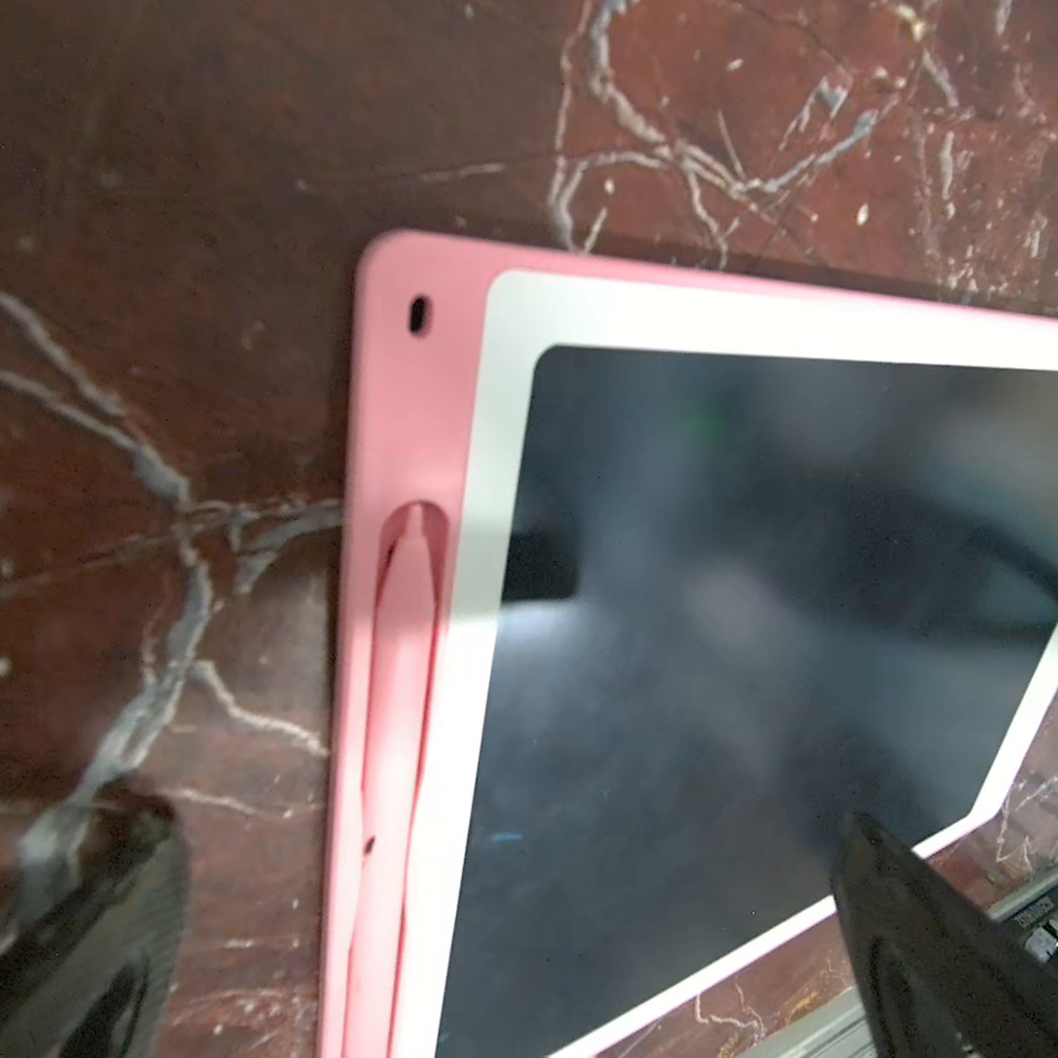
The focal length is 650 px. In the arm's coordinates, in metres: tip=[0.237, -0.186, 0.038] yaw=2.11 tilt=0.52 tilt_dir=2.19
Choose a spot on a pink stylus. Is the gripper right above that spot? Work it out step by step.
Pink stylus: at (404, 603)
Going straight down, the gripper lands at: (455, 753)
Error right in the image ≈ -0.006 m
Error up in the image ≈ 0.031 m
Image right, in the arm's axes = (cos(yaw), sin(yaw)) = (cos(2.11), sin(2.11)) = (-0.513, 0.858)
Image up, in the arm's axes = (-sin(yaw), cos(yaw)) = (-0.858, -0.513)
Move = error right × image right + error up × image up = -0.006 × (-0.513, 0.858) + 0.031 × (-0.858, -0.513) = (-0.024, -0.021) m
New position = tip + move = (0.237, -0.186) + (-0.024, -0.021) = (0.213, -0.207) m
Length of the move = √((-0.024)² + (-0.021)²) = 0.032 m
Lined up (within 0.02 m)? 0.032 ≥ 0.02, so no
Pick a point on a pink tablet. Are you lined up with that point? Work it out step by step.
Pink tablet: at (740, 526)
Going straight down, the gripper lands at: (455, 753)
Error right in the image ≈ 0.060 m
Error up in the image ≈ 0.025 m
Image right, in the arm's axes = (cos(yaw), sin(yaw)) = (cos(2.11), sin(2.11)) = (-0.513, 0.858)
Image up, in the arm's axes = (-sin(yaw), cos(yaw)) = (-0.858, -0.513)
Move = error right × image right + error up × image up = 0.060 × (-0.513, 0.858) + 0.025 × (-0.858, -0.513) = (-0.052, 0.039) m
New position = tip + move = (0.237, -0.186) + (-0.052, 0.039) = (0.185, -0.147) m
Length of the move = √((-0.052)² + 0.039²) = 0.065 m
Lined up (within 0.02 m)? 0.065 ≥ 0.02, so no
